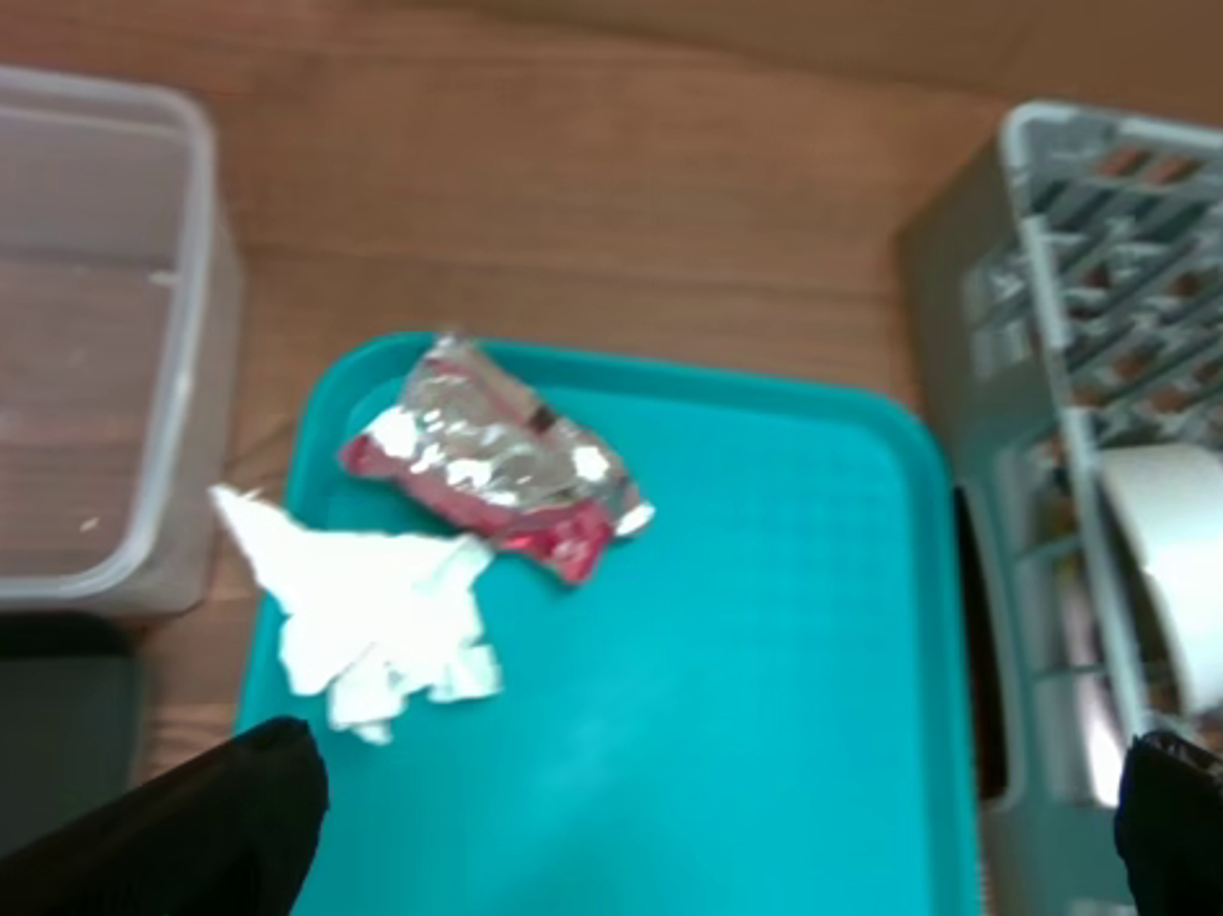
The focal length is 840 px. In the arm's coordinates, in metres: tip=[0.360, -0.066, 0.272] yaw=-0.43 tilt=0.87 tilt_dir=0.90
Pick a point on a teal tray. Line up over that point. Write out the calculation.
Teal tray: at (707, 777)
Where the gripper would land: (539, 790)
Error right in the image ≈ 0.071 m
Error up in the image ≈ 0.006 m
Image right, in the arm's axes = (cos(yaw), sin(yaw)) = (cos(-0.43), sin(-0.43)) = (0.909, -0.417)
Image up, in the arm's axes = (-sin(yaw), cos(yaw)) = (0.417, 0.909)
Move = error right × image right + error up × image up = 0.071 × (0.909, -0.417) + 0.006 × (0.417, 0.909) = (0.067, -0.024) m
Target = tip + move = (0.360, -0.066) + (0.067, -0.024) = (0.427, -0.090) m
Length of the move = √(0.067² + (-0.024)²) = 0.071 m
Lined up before moving (within 0.02 m)? 0.071 ≥ 0.02, so no
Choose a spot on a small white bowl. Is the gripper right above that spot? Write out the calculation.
Small white bowl: at (1206, 573)
Where the gripper would land: (539, 790)
Error right in the image ≈ 0.224 m
Error up in the image ≈ 0.075 m
Image right, in the arm's axes = (cos(yaw), sin(yaw)) = (cos(-0.43), sin(-0.43)) = (0.909, -0.417)
Image up, in the arm's axes = (-sin(yaw), cos(yaw)) = (0.417, 0.909)
Move = error right × image right + error up × image up = 0.224 × (0.909, -0.417) + 0.075 × (0.417, 0.909) = (0.235, -0.025) m
Target = tip + move = (0.360, -0.066) + (0.235, -0.025) = (0.595, -0.091) m
Length of the move = √(0.235² + (-0.025)²) = 0.236 m
Lined up (within 0.02 m)? 0.236 ≥ 0.02, so no
